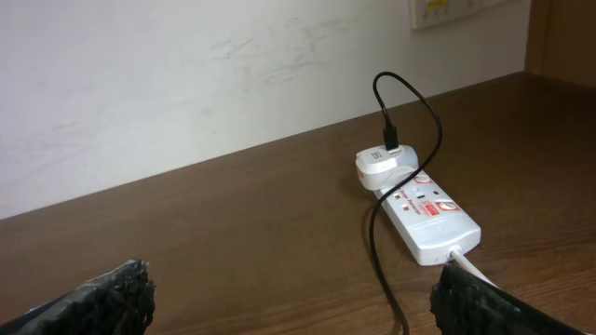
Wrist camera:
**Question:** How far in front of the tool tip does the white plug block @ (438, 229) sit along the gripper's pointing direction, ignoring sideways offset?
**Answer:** approx. 0.167m

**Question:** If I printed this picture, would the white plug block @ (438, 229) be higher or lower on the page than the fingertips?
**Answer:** higher

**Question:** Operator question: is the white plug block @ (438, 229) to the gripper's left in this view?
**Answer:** no

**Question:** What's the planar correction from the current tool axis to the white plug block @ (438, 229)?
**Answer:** right 0.136m, down 0.103m

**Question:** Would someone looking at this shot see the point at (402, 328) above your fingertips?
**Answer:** no

